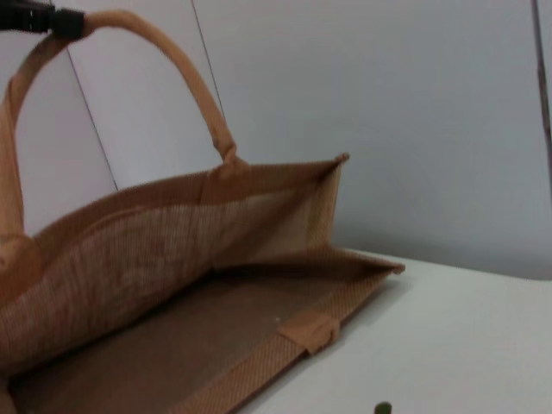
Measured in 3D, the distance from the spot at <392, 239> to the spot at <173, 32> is 378 mm.
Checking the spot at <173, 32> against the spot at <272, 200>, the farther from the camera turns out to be the spot at <173, 32>.
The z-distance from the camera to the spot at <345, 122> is 502 mm.
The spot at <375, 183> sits 505 mm from the camera.
